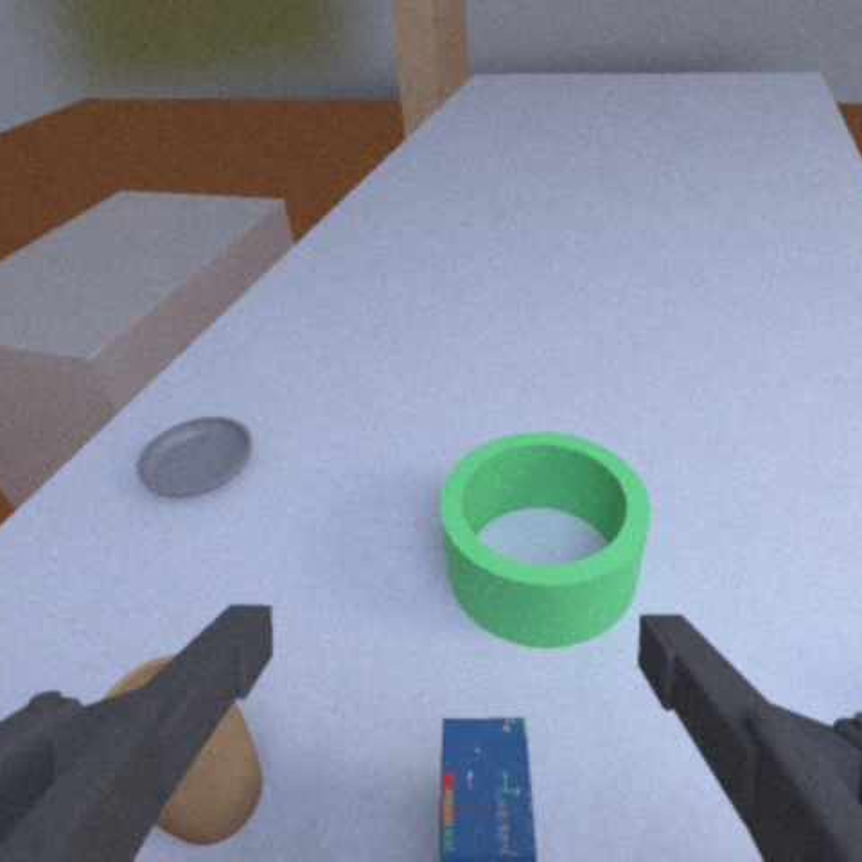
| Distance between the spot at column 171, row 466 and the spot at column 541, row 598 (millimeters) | 255 |
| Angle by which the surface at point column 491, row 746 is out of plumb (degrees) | 90 |
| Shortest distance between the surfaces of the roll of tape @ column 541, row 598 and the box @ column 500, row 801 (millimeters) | 65 |
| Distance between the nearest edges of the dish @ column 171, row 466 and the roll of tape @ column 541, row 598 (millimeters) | 139 |
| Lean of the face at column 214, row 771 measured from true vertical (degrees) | 1 |
